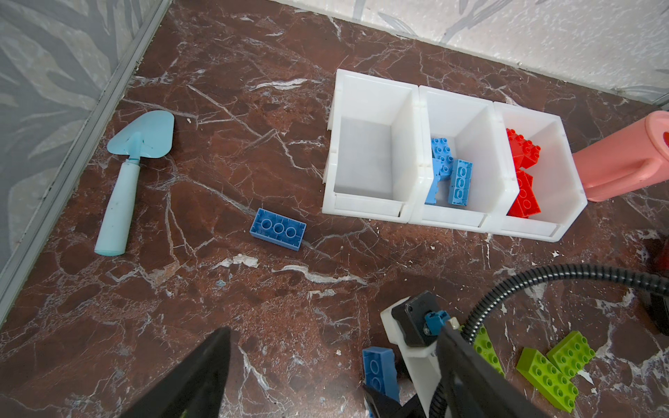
Question: Give the light blue trowel's location relative to the fingertip point as (x, y, z) in inches; axes follow the camera with x right, y down, z forward.
Answer: (-9.4, -5.3, 8.1)

